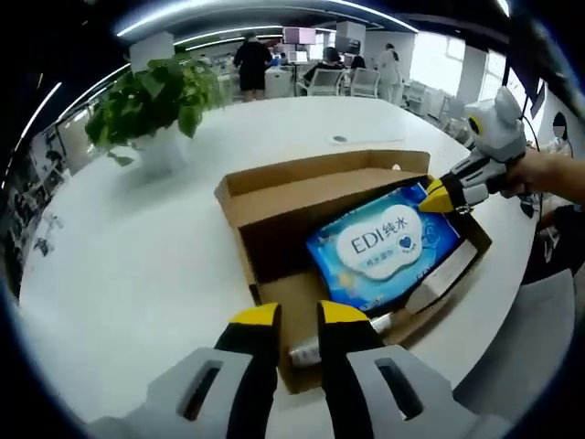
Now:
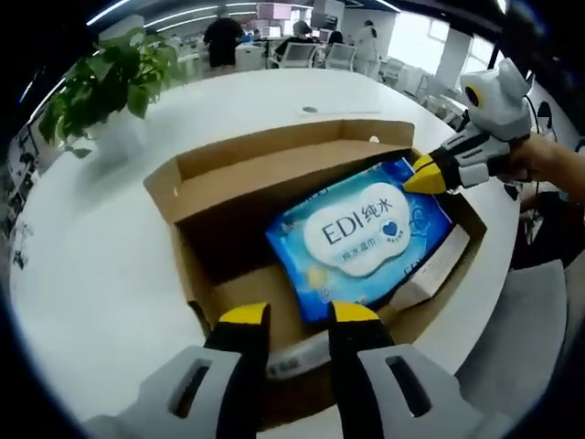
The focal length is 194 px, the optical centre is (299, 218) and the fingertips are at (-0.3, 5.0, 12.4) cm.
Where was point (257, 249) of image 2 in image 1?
[299, 256]
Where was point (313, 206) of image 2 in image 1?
[344, 223]
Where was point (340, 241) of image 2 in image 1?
[365, 251]
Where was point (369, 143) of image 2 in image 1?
[392, 170]
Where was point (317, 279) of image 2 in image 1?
[346, 281]
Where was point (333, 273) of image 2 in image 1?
[358, 276]
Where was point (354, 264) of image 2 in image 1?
[375, 270]
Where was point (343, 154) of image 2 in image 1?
[369, 180]
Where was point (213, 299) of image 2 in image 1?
[263, 292]
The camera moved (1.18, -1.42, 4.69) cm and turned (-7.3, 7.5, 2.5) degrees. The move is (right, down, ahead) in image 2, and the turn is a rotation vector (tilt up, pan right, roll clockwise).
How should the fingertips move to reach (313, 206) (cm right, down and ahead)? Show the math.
Match in image 1: (344, 223)
Lens distortion: small
With the camera's turn undone = (344, 223) rotated by (7.3, -7.5, -2.5) degrees = (318, 197)
Shift in y = 197 − 206 = -9 px, too small to triangulate
Depth ≈ 17.9 cm
Right of the camera = (x − centre x) × depth / focal length = (313 − 299) × 17.9 / 194 = 1.3 cm
Down from the camera = (y − centre y) × depth / focal length = (206 − 218) × 17.9 / 194 = -1.1 cm
Offset = (right, down, depth) − fingertips = (1.3, -1.1, 17.9) − (-0.3, 5.0, 12.4) = (1.6, -6.1, 5.5) cm
Between the fingers? no
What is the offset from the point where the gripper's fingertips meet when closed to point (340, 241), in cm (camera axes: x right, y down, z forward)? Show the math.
Match in image 1: (365, 251)
Lens distortion: small
With the camera's turn undone = (365, 251) rotated by (7.3, -7.5, -2.5) degrees = (338, 223)
Shift in y = 223 − 241 = -18 px
Pixels from centre = 223 − 218 = 5 px
Depth = (focal length × move down − pixels from centre × move ahead) / shift = (194 × (-1.42) − 5 × 4.69) / (-18) = (-275.48 − 23.45) / (-18) = -298.93 / (-18) = 16.6 cm
Right of the camera = (x − centre x) × depth / focal length = (340 − 299) × 16.6 / 194 = 3.5 cm
Down from the camera = (y − centre y) × depth / focal length = (241 − 218) × 16.6 / 194 = 2.0 cm
Offset = (right, down, depth) − fingertips = (3.5, 2.0, 16.6) − (-0.3, 5.0, 12.4) = (3.8, -3.0, 4.2) cm
Between the fingers? no
